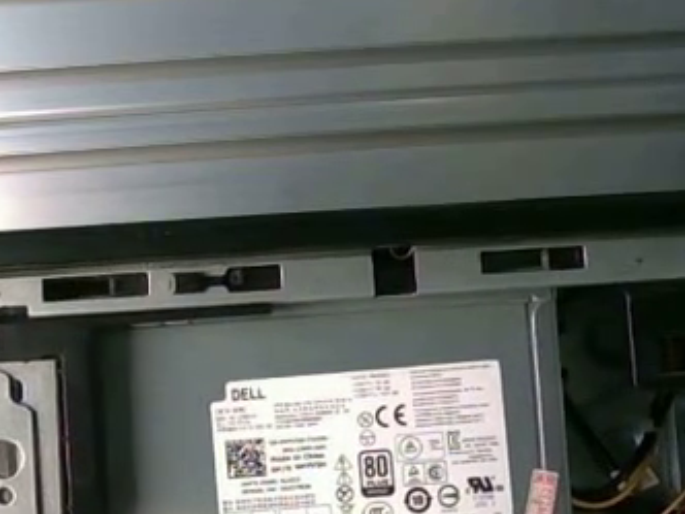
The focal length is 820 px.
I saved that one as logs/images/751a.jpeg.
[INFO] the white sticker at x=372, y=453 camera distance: 21.2 centimeters
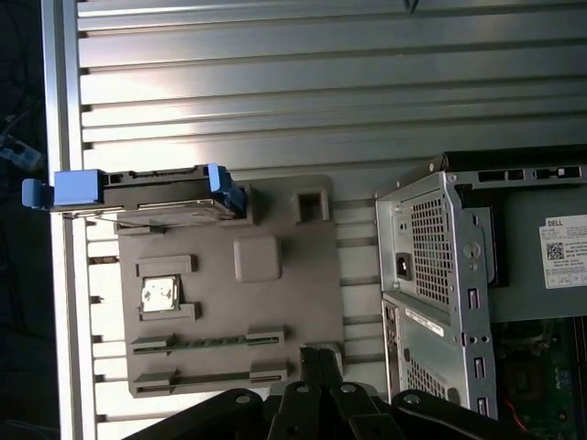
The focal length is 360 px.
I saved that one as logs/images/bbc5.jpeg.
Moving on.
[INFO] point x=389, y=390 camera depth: 35.7 centimeters
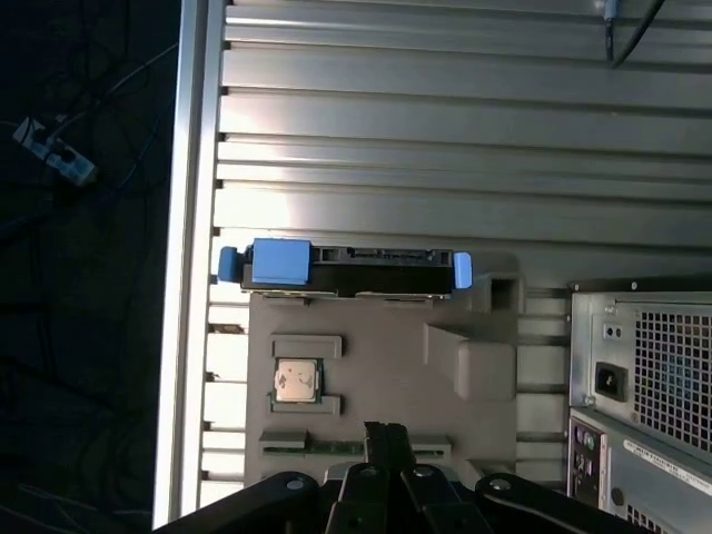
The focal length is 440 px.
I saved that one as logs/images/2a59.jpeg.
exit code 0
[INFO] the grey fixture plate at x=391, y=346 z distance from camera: 35.4 centimeters
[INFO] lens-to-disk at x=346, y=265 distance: 20.8 centimeters
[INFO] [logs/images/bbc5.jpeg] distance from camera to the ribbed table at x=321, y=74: 38.1 centimeters
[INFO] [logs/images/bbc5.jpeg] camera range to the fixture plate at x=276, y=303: 36.3 centimeters
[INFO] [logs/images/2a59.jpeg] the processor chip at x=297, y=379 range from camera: 34.2 centimeters
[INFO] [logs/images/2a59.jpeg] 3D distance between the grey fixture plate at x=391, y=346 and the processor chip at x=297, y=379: 7.8 centimeters
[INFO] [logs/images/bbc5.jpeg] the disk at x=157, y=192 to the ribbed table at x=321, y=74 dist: 24.1 centimeters
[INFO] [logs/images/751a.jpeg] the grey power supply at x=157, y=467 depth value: 20.6 centimeters
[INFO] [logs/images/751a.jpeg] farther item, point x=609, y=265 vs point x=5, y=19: Point x=5, y=19
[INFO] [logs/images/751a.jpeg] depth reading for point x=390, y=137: 39.2 centimeters
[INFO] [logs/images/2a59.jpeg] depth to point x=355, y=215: 36.6 centimeters
